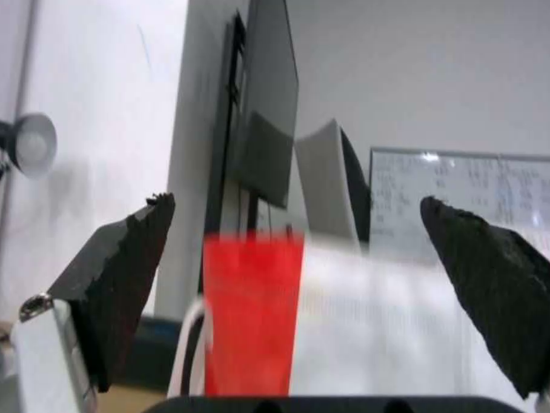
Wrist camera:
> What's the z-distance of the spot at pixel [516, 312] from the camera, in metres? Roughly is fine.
around 0.08 metres
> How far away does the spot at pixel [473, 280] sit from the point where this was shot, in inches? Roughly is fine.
around 4 inches
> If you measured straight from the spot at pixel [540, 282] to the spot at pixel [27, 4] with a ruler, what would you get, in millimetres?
around 1310 millimetres
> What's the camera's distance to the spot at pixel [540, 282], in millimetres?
around 73 millimetres
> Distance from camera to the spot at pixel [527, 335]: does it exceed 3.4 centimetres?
yep
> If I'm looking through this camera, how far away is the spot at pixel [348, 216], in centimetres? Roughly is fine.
around 155 centimetres
